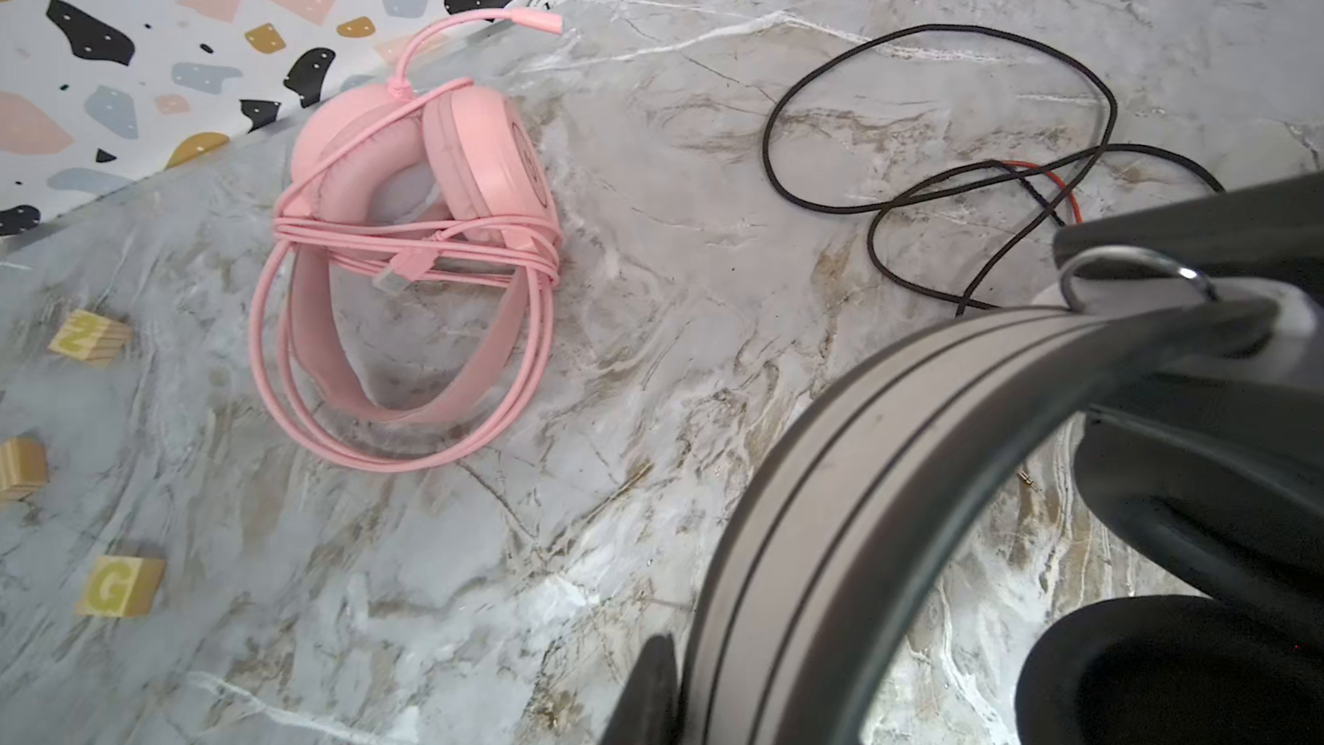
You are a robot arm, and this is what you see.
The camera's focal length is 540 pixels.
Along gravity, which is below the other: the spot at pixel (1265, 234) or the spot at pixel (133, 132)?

the spot at pixel (133, 132)

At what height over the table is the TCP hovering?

~0.232 m

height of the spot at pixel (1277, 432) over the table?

~0.268 m

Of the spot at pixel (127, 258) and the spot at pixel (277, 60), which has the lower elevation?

the spot at pixel (127, 258)

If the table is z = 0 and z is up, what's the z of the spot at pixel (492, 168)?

~0.088 m

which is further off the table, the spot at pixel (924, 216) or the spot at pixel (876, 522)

the spot at pixel (876, 522)

